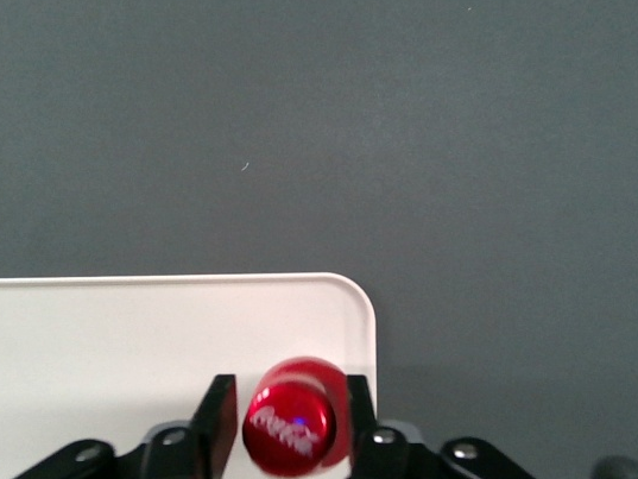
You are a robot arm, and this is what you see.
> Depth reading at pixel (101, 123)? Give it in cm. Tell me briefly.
Close to 32 cm.
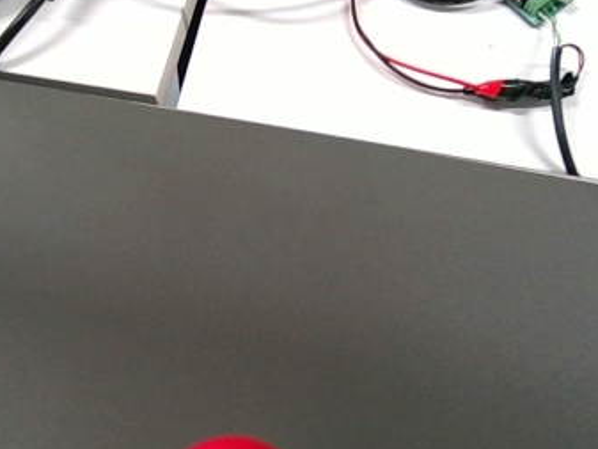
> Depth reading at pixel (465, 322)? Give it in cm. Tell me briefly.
Close to 34 cm.
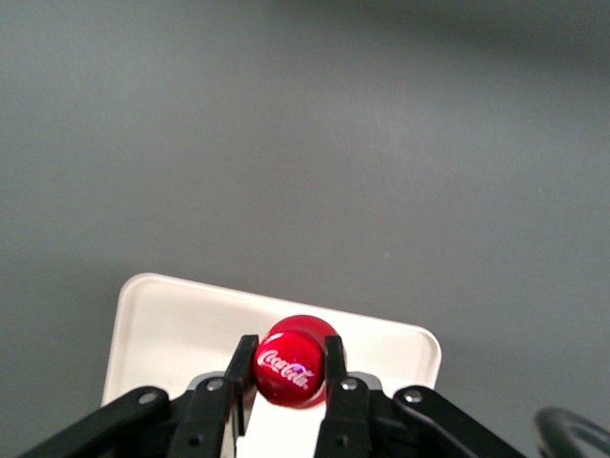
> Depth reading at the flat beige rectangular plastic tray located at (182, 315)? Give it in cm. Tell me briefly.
Close to 43 cm.
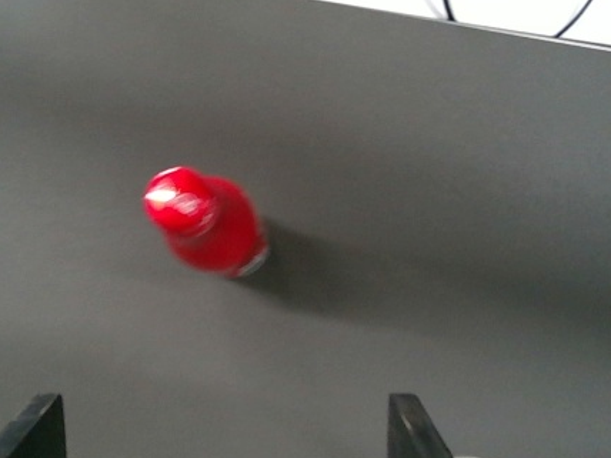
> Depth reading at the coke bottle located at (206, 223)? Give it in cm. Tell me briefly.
Close to 24 cm.
